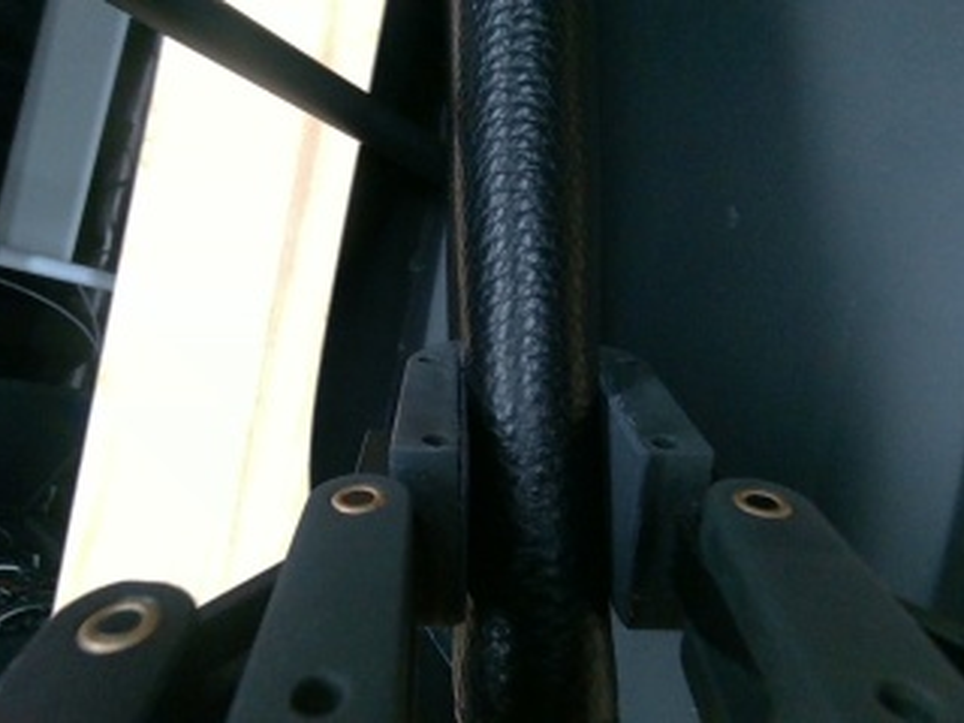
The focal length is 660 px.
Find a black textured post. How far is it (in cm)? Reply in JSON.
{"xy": [534, 646], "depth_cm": 8.5}
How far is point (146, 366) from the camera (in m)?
0.308
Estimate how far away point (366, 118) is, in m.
0.169
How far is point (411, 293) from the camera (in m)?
0.198
